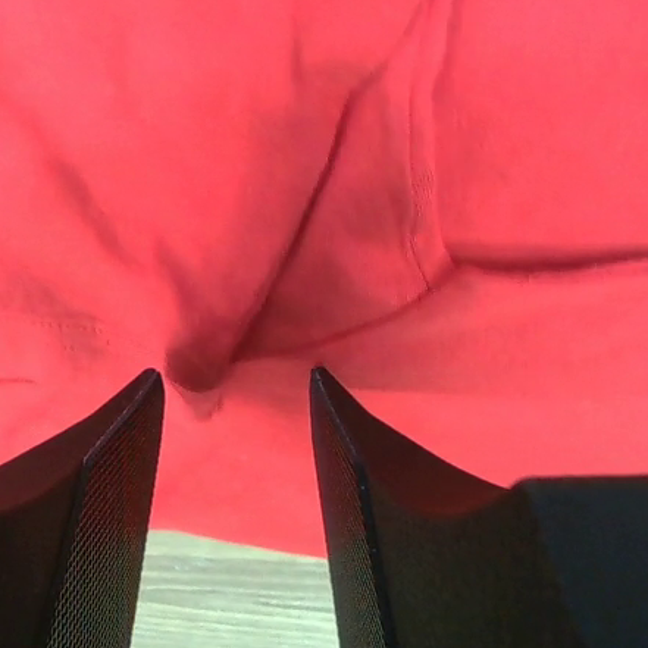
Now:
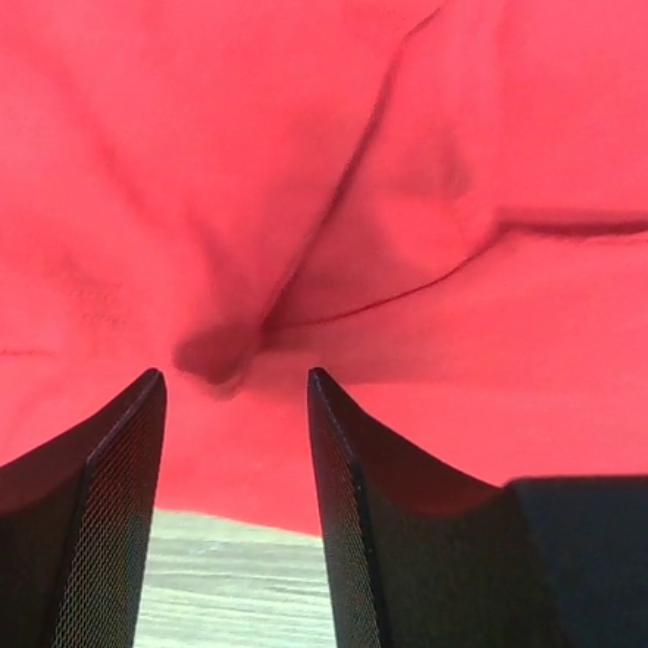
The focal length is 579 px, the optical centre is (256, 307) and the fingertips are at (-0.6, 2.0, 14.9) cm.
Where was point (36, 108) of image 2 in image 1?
[10, 154]
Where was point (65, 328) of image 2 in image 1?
[46, 357]
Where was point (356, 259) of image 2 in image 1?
[319, 293]
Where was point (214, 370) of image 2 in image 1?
[192, 395]
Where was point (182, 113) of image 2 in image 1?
[150, 159]
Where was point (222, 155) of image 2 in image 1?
[189, 196]
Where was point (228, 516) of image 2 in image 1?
[210, 534]
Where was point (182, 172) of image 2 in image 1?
[152, 212]
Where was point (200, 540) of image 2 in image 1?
[185, 556]
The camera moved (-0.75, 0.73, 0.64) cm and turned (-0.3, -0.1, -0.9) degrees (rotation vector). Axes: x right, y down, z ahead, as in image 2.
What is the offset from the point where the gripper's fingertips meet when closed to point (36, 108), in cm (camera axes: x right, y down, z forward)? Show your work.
Same point in image 1: (10, 154)
Lens distortion: small
Corrected for the turn = (10, 154) rotated by (0.3, 0.1, 0.9) degrees = (13, 147)
Shift in y = 147 - 108 = 39 px
Pixels from centre = 147 - 307 = -160 px
Depth = (focal length * move down - pixels from centre * move ahead) / shift = (579 * 0.73 - (-160) * 0.64) / 39 = (422.67 - (-102.4)) / 39 = 525.07 / 39 = 13.5 cm
Right of the camera = (x - centre x) * depth / focal length = (36 - 256) * 13.5 / 579 = -5.1 cm
Down from the camera = (y - centre y) * depth / focal length = (108 - 307) * 13.5 / 579 = -4.6 cm
From the fingertips = (right, down, depth) - fingertips = (-5.1, -4.6, 13.5) - (-0.6, 2.0, 14.9) = (-4.5, -6.6, -1.4) cm
Would the fingertips close on that exact spot? no
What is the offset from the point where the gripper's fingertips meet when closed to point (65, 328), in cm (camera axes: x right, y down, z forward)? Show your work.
Same point in image 1: (46, 357)
Lens distortion: small
Corrected for the turn = (46, 357) rotated by (0.3, 0.1, 0.9) degrees = (46, 351)
Shift in y = 351 - 328 = 23 px
Pixels from centre = 351 - 307 = 44 px
Depth = (focal length * move down - pixels from centre * move ahead) / shift = (579 * 0.73 - 44 * 0.64) / 23 = (422.67 - 28.16) / 23 = 394.51 / 23 = 17.2 cm
Right of the camera = (x - centre x) * depth / focal length = (65 - 256) * 17.2 / 579 = -5.7 cm
Down from the camera = (y - centre y) * depth / focal length = (328 - 307) * 17.2 / 579 = 0.6 cm
From the fingertips = (right, down, depth) - fingertips = (-5.7, 0.6, 17.2) - (-0.6, 2.0, 14.9) = (-5.1, -1.4, 2.3) cm
Would the fingertips close on that exact spot? no
